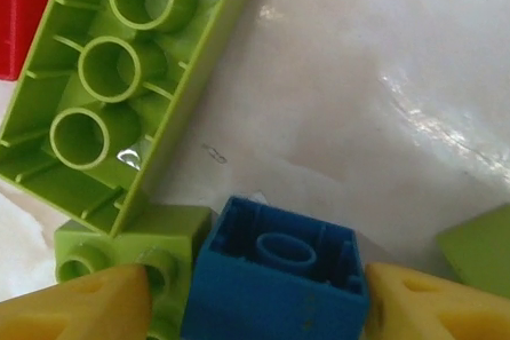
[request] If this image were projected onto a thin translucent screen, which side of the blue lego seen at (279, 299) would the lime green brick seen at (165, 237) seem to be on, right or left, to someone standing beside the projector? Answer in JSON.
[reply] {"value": "left"}
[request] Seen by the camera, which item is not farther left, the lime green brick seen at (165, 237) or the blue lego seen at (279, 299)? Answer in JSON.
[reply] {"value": "the blue lego"}
